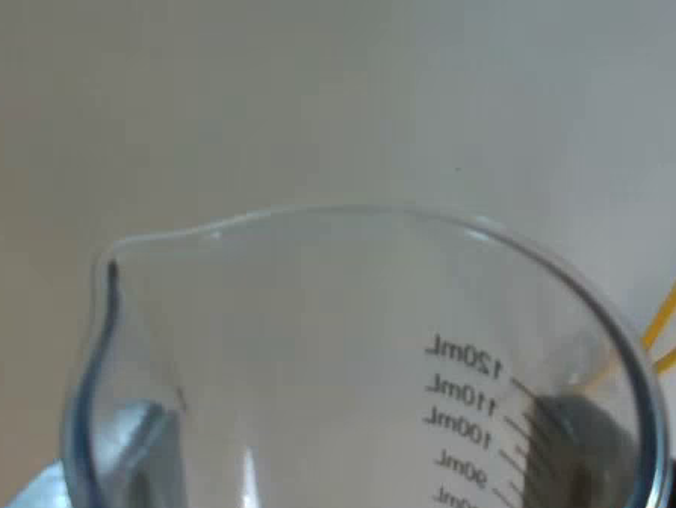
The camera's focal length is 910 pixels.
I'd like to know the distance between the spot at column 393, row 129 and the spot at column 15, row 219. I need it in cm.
roughly 29.2 centimeters
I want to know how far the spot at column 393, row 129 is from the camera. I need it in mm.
Maybe 709 millimeters.
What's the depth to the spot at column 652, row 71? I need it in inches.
Maybe 28.6 inches.
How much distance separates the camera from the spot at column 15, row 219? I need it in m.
The camera is 0.681 meters from the spot at column 15, row 219.
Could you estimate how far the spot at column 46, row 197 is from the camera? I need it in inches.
About 26.8 inches from the camera.
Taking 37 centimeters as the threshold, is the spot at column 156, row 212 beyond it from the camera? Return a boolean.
True
